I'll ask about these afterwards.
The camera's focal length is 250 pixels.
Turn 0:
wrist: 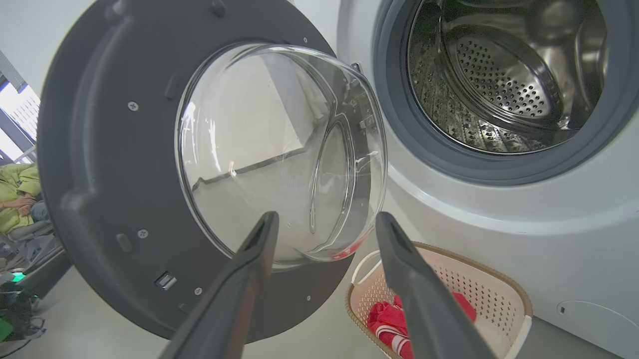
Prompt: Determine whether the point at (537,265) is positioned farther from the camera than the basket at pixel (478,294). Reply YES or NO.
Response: NO

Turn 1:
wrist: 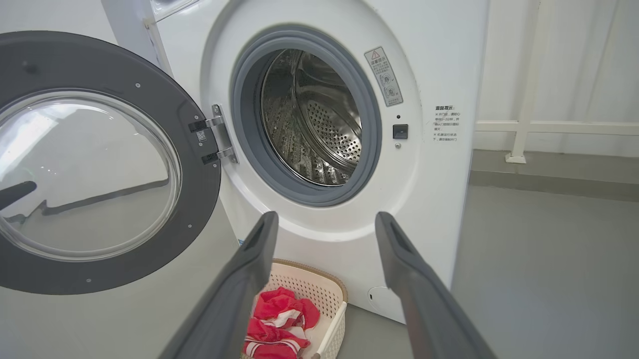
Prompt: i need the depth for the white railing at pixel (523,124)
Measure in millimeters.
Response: 859

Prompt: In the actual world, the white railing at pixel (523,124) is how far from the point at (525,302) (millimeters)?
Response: 639

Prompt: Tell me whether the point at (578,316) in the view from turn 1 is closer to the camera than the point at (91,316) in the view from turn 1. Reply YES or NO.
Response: YES

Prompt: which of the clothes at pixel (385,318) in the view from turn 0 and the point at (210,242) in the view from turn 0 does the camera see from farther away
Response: clothes at pixel (385,318) in the view from turn 0

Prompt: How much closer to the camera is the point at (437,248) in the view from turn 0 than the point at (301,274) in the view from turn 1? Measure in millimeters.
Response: 94

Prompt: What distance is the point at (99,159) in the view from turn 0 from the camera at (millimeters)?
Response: 180

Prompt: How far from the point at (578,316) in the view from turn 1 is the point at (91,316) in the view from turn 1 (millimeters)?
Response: 1250

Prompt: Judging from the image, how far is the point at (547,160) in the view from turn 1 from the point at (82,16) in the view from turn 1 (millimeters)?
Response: 2227

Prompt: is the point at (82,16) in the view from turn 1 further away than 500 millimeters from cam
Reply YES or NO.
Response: YES

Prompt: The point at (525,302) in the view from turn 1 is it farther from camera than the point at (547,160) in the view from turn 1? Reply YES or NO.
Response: NO

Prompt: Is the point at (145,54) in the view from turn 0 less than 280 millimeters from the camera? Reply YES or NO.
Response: YES

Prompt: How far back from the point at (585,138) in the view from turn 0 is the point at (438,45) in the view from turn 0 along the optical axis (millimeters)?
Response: 321

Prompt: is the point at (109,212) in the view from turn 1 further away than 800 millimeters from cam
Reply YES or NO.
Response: NO

